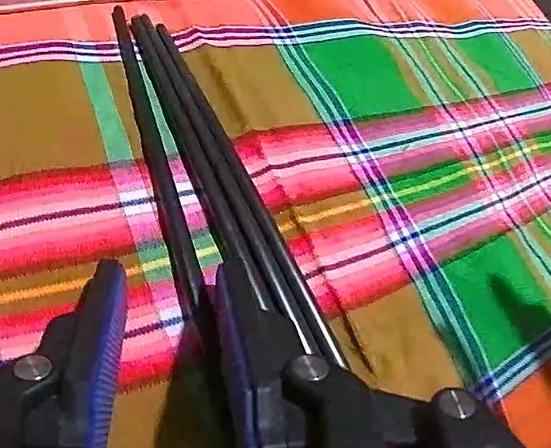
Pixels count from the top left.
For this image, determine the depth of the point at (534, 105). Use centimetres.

Looks like 25 cm.

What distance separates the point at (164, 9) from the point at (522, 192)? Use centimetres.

The distance is about 18 cm.

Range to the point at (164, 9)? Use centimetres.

About 18 cm.

